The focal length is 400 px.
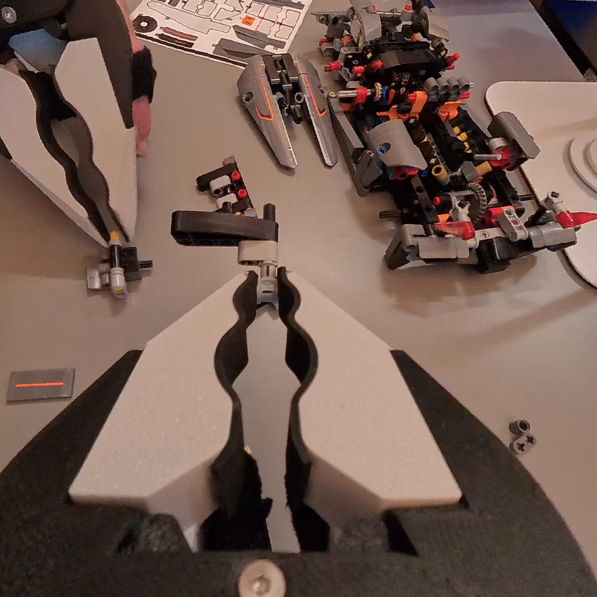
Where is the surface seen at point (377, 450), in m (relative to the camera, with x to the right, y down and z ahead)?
(0.014, 0.027, 0.071)

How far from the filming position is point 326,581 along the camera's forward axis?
4.9cm

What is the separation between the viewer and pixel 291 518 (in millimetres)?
194

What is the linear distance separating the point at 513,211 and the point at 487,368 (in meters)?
0.10

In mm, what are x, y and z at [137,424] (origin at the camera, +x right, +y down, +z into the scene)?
(-31, 24, 72)

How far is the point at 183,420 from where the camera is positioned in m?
0.07

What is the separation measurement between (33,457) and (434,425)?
7.3cm

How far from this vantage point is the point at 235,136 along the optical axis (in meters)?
0.31

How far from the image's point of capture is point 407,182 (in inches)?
11.23

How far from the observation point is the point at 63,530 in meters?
0.06

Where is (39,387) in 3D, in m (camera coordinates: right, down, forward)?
(-0.139, 0.048, 0.199)

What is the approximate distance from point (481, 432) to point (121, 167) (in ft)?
0.69

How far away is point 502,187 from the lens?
0.29 metres

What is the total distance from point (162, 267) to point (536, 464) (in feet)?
0.81

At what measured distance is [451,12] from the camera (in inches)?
17.65

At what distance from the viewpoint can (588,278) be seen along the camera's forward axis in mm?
295
